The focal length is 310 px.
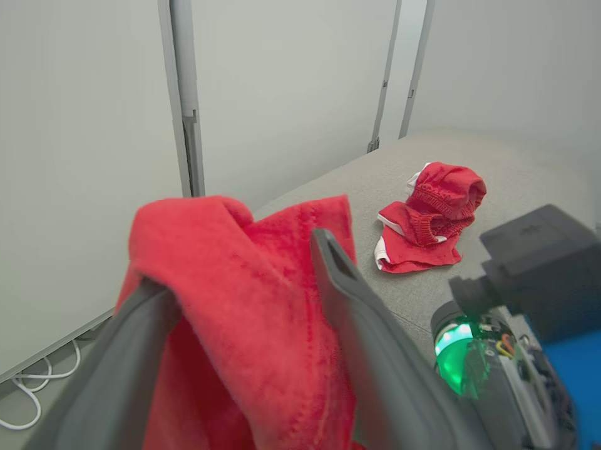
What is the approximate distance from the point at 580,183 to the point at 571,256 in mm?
998

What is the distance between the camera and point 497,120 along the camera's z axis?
1214mm

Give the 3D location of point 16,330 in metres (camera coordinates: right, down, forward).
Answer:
(-0.548, 0.208, 0.520)

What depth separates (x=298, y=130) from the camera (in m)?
1.04

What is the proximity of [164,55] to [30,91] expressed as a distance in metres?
0.26

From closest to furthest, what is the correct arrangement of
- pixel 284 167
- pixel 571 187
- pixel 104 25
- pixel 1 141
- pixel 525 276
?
pixel 525 276, pixel 1 141, pixel 104 25, pixel 571 187, pixel 284 167

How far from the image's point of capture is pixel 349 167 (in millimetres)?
820

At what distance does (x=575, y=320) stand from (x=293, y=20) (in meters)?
0.95

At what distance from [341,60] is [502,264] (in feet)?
3.81

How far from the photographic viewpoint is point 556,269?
8.5 centimetres

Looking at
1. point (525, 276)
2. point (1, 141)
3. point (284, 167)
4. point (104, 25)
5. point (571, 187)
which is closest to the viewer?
point (525, 276)

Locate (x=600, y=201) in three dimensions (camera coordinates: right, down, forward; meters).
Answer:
(1.042, -0.083, 1.148)

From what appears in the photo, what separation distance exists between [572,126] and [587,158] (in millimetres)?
122

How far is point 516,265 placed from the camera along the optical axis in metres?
0.09

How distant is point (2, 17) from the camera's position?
0.36 meters

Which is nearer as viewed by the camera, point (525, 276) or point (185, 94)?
point (525, 276)

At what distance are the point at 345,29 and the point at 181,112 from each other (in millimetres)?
704

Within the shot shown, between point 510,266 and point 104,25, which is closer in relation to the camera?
point 510,266

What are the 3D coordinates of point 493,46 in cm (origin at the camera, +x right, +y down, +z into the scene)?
(68.1, -63.5, 112.6)

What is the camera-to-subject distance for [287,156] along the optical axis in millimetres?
1049

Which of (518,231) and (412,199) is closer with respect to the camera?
(518,231)

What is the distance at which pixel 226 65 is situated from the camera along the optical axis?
2.337 ft

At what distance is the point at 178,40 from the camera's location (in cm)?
59.9
